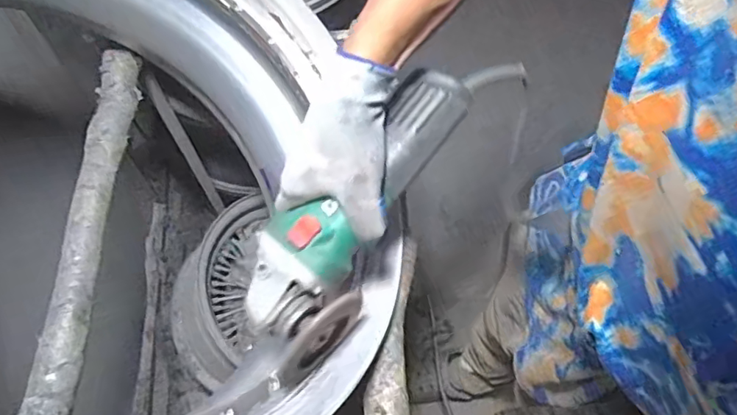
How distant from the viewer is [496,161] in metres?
1.403

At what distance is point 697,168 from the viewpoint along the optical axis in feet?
0.728

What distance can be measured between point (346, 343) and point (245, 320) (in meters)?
0.556

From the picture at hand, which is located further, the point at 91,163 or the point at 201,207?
the point at 201,207

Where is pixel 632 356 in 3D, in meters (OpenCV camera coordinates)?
(0.162, 0.091, 0.332)

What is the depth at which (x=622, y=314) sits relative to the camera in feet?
1.066

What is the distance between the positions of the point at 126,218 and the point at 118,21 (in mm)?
783

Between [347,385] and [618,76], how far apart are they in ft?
1.014

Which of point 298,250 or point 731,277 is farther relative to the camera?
point 298,250

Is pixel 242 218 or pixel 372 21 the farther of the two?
pixel 242 218

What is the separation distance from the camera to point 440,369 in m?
1.221

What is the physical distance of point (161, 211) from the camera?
4.604 feet

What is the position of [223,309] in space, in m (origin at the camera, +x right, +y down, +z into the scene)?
(-0.264, 0.186, 0.990)

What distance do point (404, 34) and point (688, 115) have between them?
0.703 ft

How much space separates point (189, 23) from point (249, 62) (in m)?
0.086

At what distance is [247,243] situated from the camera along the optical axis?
105.3 centimetres

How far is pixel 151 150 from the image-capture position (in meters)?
1.404

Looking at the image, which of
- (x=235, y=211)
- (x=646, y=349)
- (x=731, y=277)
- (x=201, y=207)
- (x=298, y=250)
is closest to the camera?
(x=731, y=277)

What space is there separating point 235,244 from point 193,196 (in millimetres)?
493

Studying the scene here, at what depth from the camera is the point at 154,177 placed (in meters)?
1.407

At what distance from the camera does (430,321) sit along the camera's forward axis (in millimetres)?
1279

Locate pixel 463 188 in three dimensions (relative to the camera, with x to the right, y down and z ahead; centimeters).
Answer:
(24.5, -5.0, 139.7)

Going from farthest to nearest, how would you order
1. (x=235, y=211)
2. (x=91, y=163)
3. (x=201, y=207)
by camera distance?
(x=201, y=207)
(x=235, y=211)
(x=91, y=163)
